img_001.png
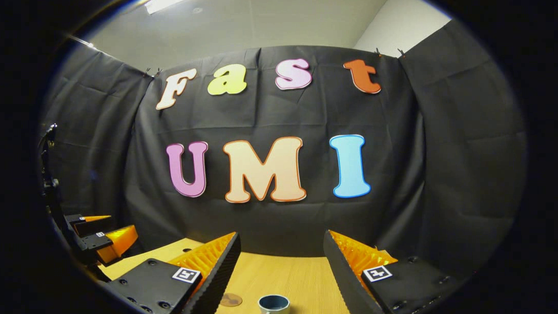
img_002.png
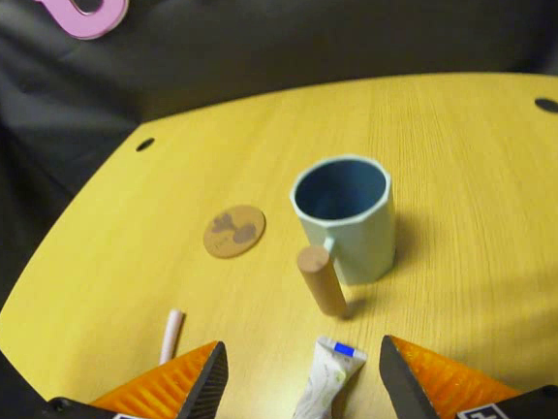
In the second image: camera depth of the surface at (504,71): 17.8 in
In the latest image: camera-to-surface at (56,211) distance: 34.0 in
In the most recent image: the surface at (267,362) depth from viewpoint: 9.4 in
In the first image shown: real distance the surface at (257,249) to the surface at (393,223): 27.1 in
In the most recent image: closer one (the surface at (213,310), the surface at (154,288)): the surface at (213,310)
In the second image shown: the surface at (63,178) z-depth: 32.9 in
